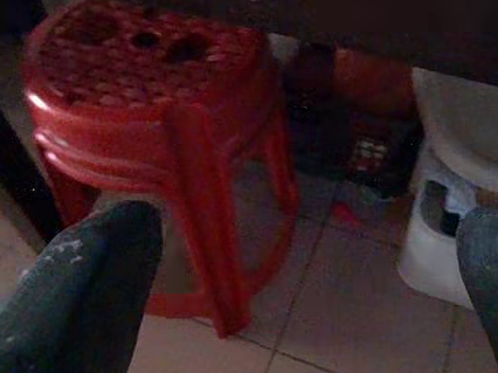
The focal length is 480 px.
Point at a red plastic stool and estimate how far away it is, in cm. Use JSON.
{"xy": [152, 101], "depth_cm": 49.2}
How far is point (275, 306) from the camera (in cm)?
85.5
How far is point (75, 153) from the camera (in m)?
0.515
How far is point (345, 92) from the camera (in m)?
0.859
